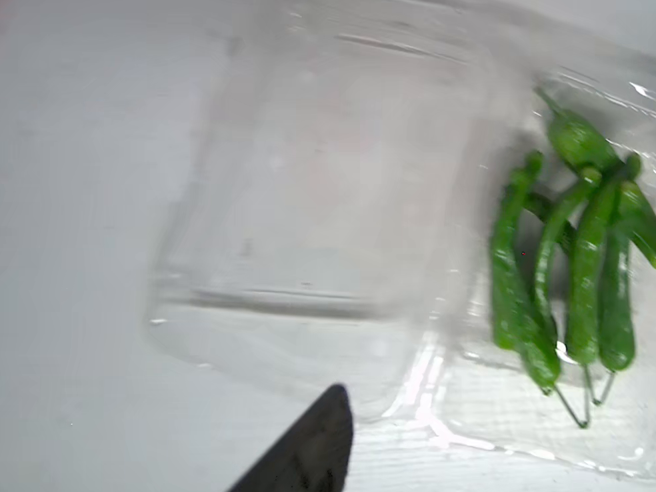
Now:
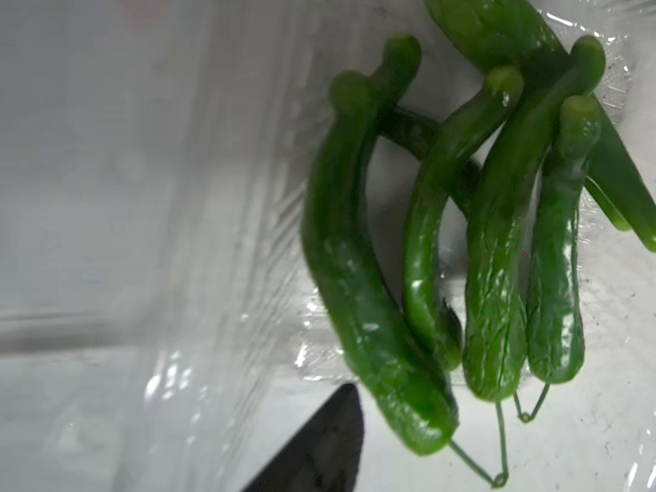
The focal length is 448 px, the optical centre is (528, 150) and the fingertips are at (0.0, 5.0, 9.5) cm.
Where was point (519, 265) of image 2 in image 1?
[595, 282]
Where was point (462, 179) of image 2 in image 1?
[565, 231]
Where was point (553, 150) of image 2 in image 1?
[613, 212]
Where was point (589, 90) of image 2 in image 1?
[633, 179]
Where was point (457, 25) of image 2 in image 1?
[567, 146]
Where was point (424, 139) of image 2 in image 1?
[549, 206]
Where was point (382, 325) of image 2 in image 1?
[525, 301]
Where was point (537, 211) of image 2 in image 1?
[605, 249]
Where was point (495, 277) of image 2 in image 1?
[582, 280]
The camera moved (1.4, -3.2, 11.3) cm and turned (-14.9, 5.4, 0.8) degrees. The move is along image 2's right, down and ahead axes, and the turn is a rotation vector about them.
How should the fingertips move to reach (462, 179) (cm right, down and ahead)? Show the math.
Match in image 1: (565, 231)
Lens distortion: small, but non-square pixels can throw off triangulation
Depth: about 12.7 cm
Right of the camera = (x - centre x) * depth / focal length = (462 - 528) * 12.7 / 448 = -1.9 cm
Down from the camera = (y - centre y) * depth / focal length = (179 - 150) * 12.7 / 448 = 0.8 cm
From the fingertips = (right, down, depth) - fingertips = (-1.9, 0.8, 12.7) - (0.0, 5.0, 9.5) = (-1.9, -4.2, 3.2) cm
Would closing now pinch that exact spot? no
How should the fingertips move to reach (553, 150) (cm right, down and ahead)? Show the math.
Match in image 1: (613, 212)
Lens distortion: small, but non-square pixels can throw off triangulation
Depth: about 12.1 cm
Right of the camera = (x - centre x) * depth / focal length = (553 - 528) * 12.1 / 448 = 0.7 cm
Down from the camera = (y - centre y) * depth / focal length = (150 - 150) * 12.1 / 448 = 0.0 cm
From the fingertips = (right, down, depth) - fingertips = (0.7, 0.0, 12.1) - (0.0, 5.0, 9.5) = (0.7, -5.0, 2.6) cm
Would closing now pinch that exact spot? no
